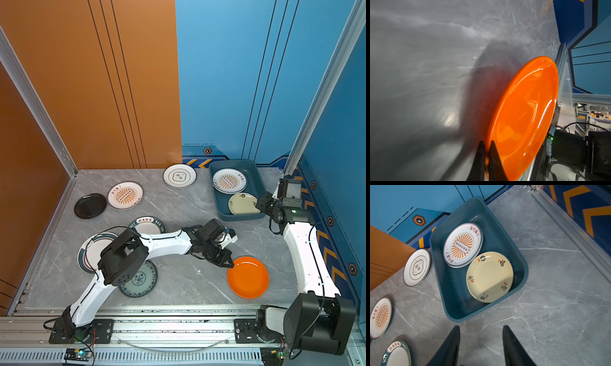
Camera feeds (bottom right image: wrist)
Question: What's the approach distance from the fingertips to the cream-yellow plate near (489, 277)? Tell me briefly.
Answer: 22.7 cm.

Question: Find the offset of the sunburst plate near (463, 244) from the fingertip point, expressed in the gripper frame. Answer in a sentence.
Answer: The fingertips need to go 7.4 cm left, 0.3 cm up and 34.2 cm forward.

Question: What side-to-side motion aligns the claw with the cream-yellow plate near (489, 277)? Reply in plain English.
Answer: 2.6 cm right to line up with the cream-yellow plate near (489, 277).

